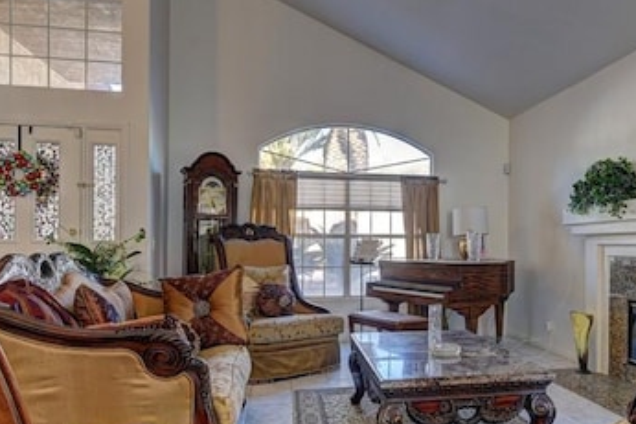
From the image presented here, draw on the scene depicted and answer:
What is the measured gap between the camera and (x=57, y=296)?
2.77 m

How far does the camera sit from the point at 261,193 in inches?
243

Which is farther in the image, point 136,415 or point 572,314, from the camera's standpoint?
point 572,314

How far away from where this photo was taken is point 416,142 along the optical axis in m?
6.47

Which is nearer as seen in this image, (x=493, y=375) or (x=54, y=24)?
(x=493, y=375)

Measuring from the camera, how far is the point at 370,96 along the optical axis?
6.48 meters

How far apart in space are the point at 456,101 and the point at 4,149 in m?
4.72

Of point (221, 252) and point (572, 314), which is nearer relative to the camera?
point (572, 314)

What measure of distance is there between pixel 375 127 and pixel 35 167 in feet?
11.3

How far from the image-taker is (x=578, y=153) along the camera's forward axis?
4.73 metres

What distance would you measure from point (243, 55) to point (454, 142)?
2.69 m

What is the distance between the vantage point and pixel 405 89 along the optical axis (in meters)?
6.50

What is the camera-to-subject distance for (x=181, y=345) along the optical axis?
2.38 m

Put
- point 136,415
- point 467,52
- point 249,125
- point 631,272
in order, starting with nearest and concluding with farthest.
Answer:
point 136,415
point 631,272
point 467,52
point 249,125

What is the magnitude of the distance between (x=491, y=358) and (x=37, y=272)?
2.32m

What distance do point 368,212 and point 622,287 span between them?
320cm

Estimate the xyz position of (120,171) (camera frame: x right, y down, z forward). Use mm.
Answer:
(-1762, -355, 5351)

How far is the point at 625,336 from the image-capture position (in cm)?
380

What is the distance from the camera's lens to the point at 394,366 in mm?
2709

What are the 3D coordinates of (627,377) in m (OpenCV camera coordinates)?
(2.48, 1.33, 3.73)

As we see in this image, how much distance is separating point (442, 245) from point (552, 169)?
1.65m

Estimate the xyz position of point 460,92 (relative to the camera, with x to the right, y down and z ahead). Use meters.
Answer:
(1.80, -1.49, 6.39)

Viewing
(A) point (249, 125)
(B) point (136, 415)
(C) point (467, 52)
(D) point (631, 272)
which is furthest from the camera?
(A) point (249, 125)
